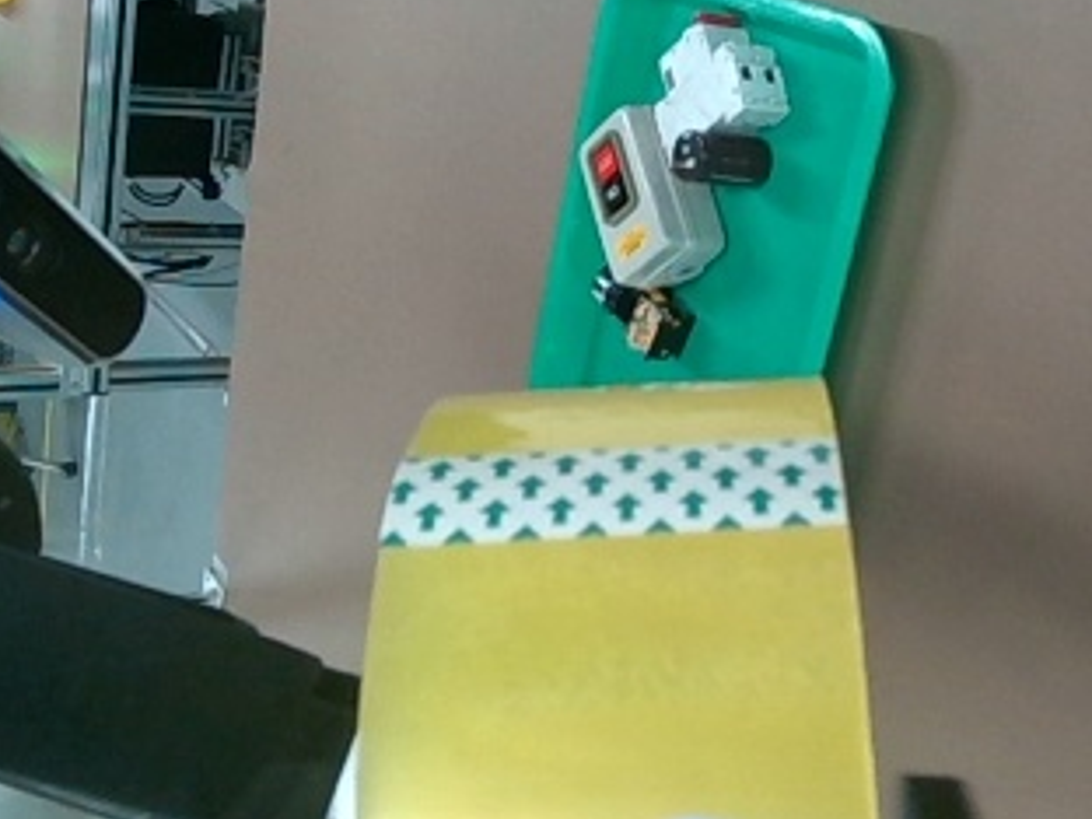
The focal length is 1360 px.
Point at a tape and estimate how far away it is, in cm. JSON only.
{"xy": [617, 799], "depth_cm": 11.1}
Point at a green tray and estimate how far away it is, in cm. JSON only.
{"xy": [764, 302], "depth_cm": 80.4}
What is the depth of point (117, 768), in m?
0.165
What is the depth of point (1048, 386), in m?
0.659
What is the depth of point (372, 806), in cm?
11.1
